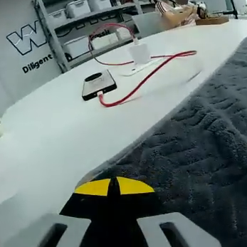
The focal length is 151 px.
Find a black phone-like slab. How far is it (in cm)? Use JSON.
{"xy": [98, 84], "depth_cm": 34.8}
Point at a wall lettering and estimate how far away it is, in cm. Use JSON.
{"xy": [33, 48], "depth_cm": 204.6}
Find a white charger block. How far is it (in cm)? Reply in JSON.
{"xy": [140, 54], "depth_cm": 39.1}
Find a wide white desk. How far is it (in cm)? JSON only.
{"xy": [58, 134], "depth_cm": 23.9}
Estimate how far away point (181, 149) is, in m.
0.121
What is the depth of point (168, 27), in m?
1.233
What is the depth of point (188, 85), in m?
0.218
